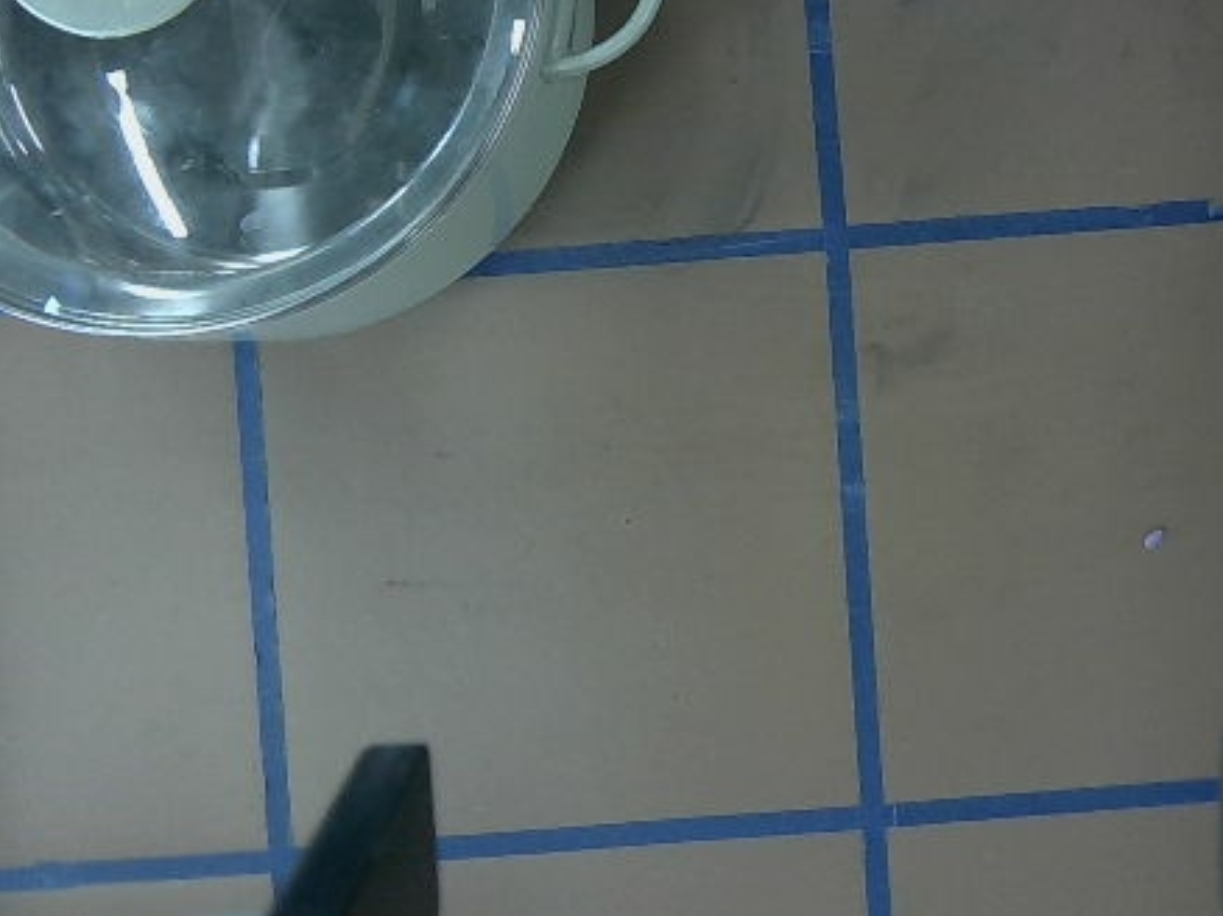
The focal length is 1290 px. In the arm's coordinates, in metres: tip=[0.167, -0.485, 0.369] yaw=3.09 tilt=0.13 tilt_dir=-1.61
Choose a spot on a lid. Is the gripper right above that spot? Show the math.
Lid: pixel (160, 4)
Where the gripper would land: (758, 465)
Error right in the picture ≈ -0.165 m
Error up in the picture ≈ 0.147 m
Picture right, in the arm's axes = (cos(yaw), sin(yaw)) = (cos(3.09), sin(3.09)) = (-0.999, 0.052)
Picture up, in the arm's axes = (-sin(yaw), cos(yaw)) = (-0.052, -0.999)
Move = error right × picture right + error up × picture up = -0.165 × (-0.999, 0.052) + 0.147 × (-0.052, -0.999) = (0.157, -0.155) m
Goal = tip + move = (0.167, -0.485) + (0.157, -0.155) = (0.324, -0.640) m
Length of the move = √(0.157² + (-0.155)²) = 0.221 m
Lined up (within 0.02 m)? 0.221 ≥ 0.02, so no
